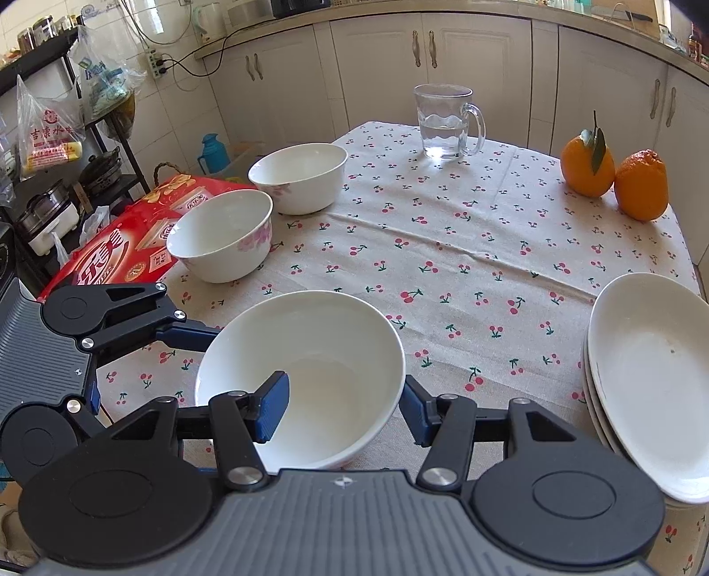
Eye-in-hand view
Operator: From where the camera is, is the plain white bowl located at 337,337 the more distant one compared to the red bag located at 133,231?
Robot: No
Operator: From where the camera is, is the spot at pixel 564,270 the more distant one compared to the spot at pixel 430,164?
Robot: No
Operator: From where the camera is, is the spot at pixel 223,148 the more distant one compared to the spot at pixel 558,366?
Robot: Yes
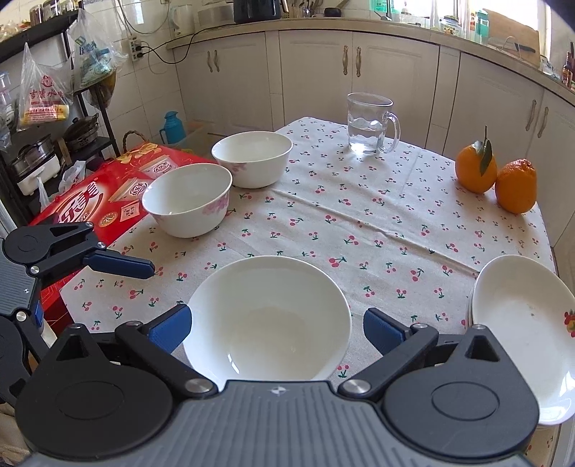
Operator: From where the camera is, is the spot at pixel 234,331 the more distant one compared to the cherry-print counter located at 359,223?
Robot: No
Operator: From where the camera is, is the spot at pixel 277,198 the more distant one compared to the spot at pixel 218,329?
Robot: Yes
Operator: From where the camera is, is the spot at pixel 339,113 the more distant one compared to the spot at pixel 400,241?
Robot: Yes
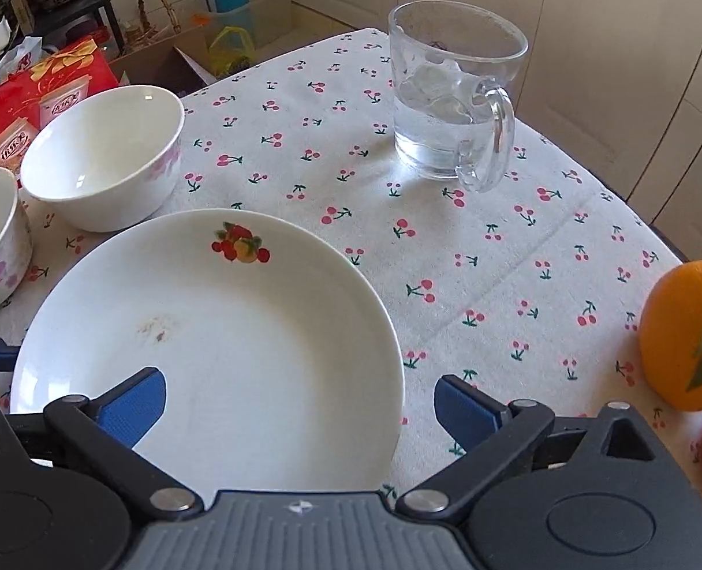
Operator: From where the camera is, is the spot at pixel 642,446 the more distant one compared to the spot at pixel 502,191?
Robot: No
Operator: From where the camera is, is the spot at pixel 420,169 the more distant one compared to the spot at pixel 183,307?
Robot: Yes
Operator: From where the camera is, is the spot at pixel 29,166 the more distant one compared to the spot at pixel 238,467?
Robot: Yes
